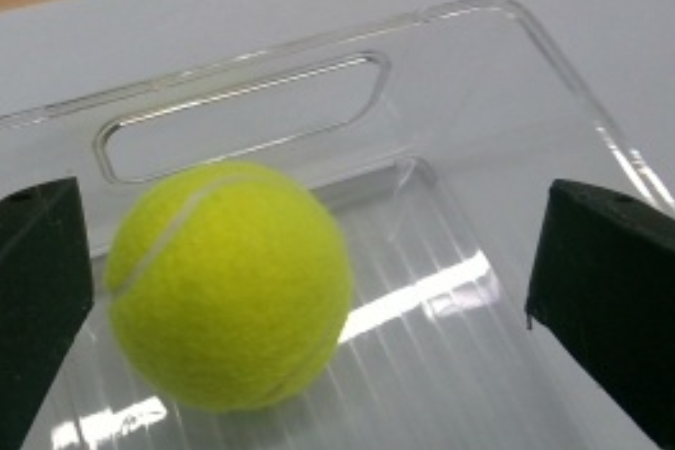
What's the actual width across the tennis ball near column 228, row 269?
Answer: 6.1 cm
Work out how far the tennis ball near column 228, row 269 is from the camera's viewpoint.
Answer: It's about 12.7 cm away.
